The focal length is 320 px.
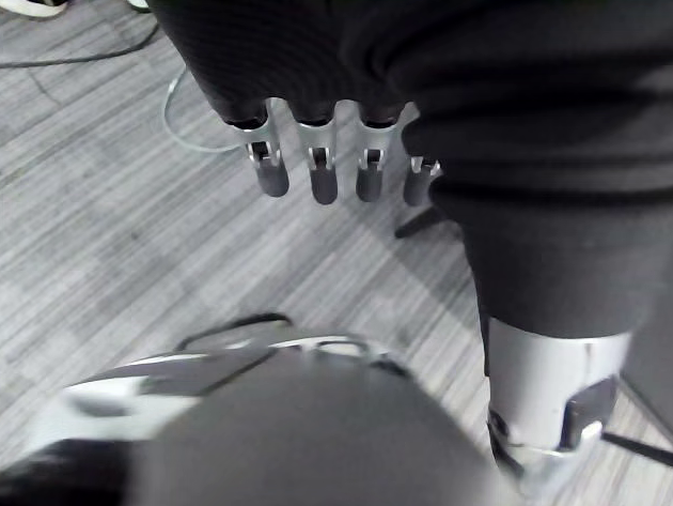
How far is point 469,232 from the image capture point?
0.07 meters

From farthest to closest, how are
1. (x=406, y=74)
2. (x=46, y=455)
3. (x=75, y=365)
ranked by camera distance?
1. (x=75, y=365)
2. (x=46, y=455)
3. (x=406, y=74)

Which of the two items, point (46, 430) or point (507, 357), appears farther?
point (46, 430)

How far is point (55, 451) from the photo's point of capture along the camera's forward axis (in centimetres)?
11.6

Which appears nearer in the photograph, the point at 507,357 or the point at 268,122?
the point at 507,357

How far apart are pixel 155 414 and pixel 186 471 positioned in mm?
38

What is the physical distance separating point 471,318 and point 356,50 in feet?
2.46

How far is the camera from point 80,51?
62.1 centimetres

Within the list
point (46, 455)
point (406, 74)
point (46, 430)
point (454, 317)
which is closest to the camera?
point (406, 74)

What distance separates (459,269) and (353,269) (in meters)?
0.26

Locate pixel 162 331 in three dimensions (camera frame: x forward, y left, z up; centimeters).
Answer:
(54.3, 28.9, -13.1)

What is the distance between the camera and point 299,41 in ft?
0.21

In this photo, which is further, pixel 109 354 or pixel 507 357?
pixel 109 354

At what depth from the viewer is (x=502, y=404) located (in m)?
0.08

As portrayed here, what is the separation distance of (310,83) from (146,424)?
13.4 centimetres

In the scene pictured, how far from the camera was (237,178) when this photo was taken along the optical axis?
645 millimetres

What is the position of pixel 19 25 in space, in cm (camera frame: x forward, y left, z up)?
(60.0, 58.0, 41.6)

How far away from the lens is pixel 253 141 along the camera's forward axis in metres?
0.13

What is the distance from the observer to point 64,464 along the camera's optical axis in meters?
0.11

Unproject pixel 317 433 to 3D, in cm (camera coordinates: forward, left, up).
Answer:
(11.2, 0.6, -6.4)

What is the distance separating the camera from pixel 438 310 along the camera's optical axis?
0.70 meters

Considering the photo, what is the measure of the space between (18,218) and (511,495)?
28.33 inches

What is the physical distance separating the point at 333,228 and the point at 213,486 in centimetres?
59.4
